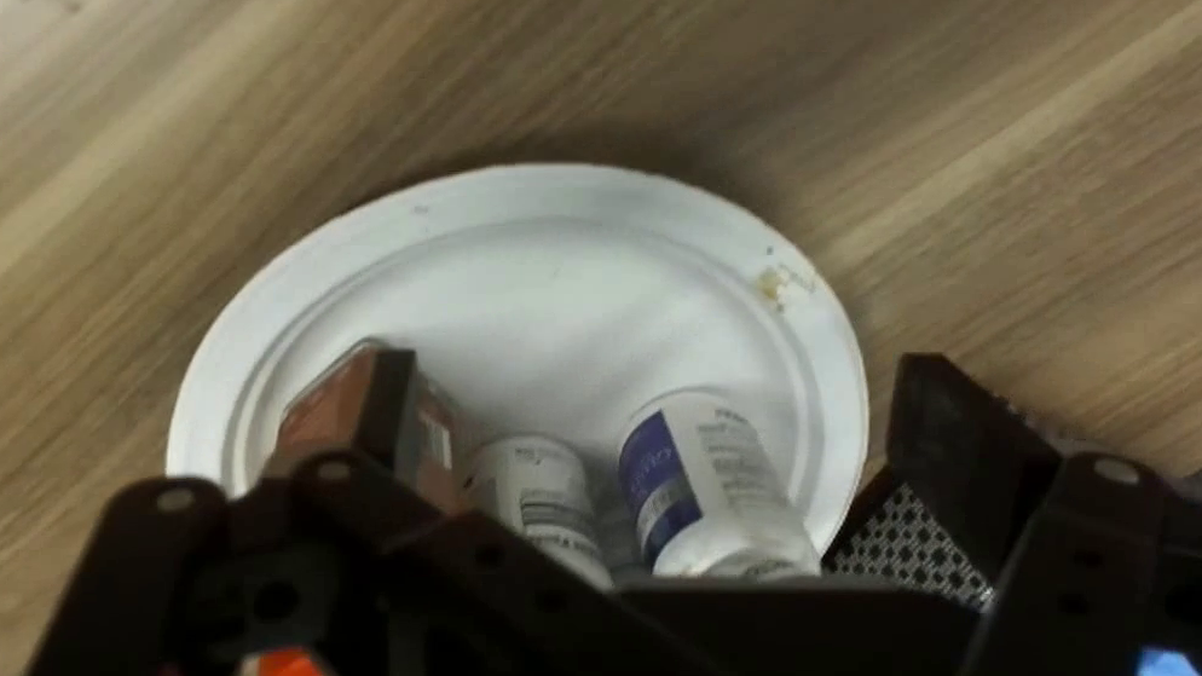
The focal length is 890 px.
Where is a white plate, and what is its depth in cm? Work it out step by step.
Pixel: (585, 289)
Edge pixels: (222, 312), (862, 373)
Apparent size = sqrt((862 - 222)^2 + (373 - 312)^2) = 643 px
Actual size ≈ 18.9 cm
Depth = focal length * actual size / apparent size = 890 * 18.9 / 643 = 26.2 cm
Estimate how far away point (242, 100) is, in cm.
23.9
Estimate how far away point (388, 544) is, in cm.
9.5
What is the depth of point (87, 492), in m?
0.29
